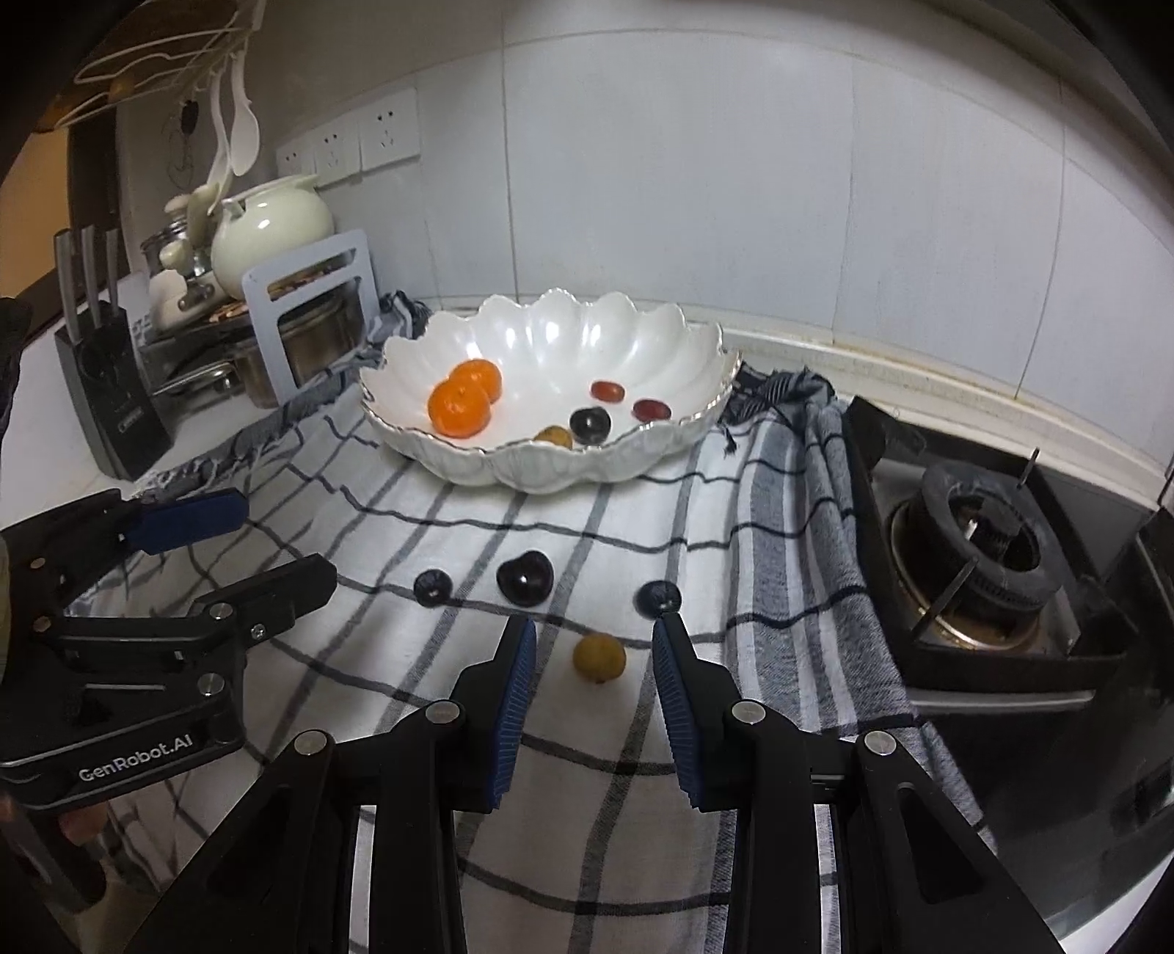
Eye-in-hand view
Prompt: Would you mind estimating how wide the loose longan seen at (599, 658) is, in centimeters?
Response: 2.4 centimeters

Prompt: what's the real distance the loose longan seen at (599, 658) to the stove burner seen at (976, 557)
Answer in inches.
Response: 7.9 inches

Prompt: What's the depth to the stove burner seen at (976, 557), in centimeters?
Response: 17.1 centimeters

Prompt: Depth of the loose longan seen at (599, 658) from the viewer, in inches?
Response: 7.4 inches

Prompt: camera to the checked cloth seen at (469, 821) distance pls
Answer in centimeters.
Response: 14.3 centimeters

